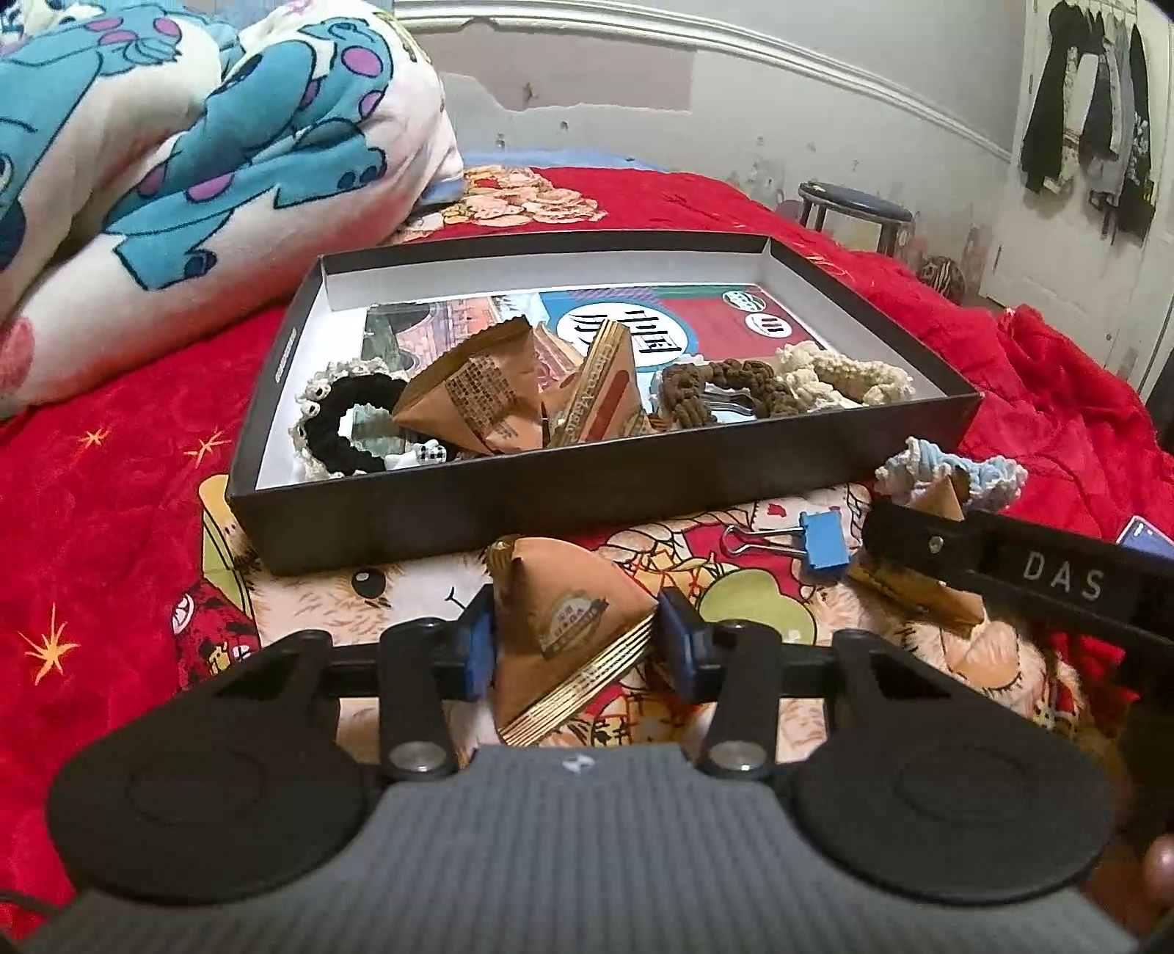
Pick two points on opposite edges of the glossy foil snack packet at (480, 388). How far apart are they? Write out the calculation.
Actual size ~ 5.1 cm
Edge pixels: (400, 397), (537, 382)
Apparent size = sqrt((537 - 400)**2 + (397 - 382)**2) = 138 px
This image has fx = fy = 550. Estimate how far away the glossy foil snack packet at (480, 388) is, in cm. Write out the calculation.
Distance = focal length * actual size / apparent size = 550 * 5.1 / 138 = 20.3 cm
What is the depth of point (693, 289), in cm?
35.3
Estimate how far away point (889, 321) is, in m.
0.277
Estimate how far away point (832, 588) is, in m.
0.179
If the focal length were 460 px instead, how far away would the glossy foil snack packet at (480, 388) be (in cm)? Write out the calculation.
Distance = focal length * actual size / apparent size = 460 * 5.1 / 138 = 17.0 cm
